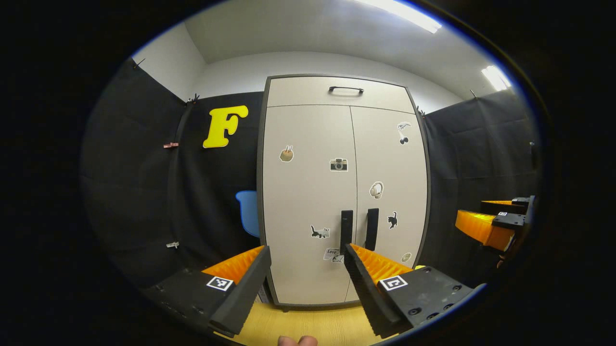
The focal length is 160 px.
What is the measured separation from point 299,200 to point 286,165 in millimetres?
113

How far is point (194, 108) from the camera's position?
0.788 metres

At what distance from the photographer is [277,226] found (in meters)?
0.401

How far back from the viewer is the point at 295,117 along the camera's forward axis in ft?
1.399

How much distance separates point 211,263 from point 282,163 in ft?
3.250

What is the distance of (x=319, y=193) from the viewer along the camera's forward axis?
0.407 metres

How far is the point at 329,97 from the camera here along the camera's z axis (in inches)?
17.10

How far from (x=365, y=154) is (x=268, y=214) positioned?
332 millimetres

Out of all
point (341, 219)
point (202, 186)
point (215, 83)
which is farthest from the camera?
point (215, 83)

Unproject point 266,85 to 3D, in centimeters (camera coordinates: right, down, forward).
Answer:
(-14.0, -36.0, 44.6)

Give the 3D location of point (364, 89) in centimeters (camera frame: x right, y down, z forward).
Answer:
(20.1, -34.1, 43.4)

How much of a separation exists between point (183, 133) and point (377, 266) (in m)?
1.169

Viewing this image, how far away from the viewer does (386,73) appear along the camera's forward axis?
1.104 m

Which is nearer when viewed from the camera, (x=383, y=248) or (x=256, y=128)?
(x=383, y=248)

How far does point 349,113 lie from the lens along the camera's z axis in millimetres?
426

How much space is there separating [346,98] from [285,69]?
96.6 cm

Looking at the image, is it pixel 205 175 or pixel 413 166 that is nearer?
pixel 413 166

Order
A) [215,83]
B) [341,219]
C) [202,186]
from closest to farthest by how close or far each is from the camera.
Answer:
[341,219] → [202,186] → [215,83]

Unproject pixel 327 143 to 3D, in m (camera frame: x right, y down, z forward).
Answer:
(0.059, -0.100, 0.418)

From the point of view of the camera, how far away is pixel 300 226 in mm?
401

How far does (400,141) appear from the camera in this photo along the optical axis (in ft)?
1.354

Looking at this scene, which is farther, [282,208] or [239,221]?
[239,221]

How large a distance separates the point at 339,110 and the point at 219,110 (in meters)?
0.831
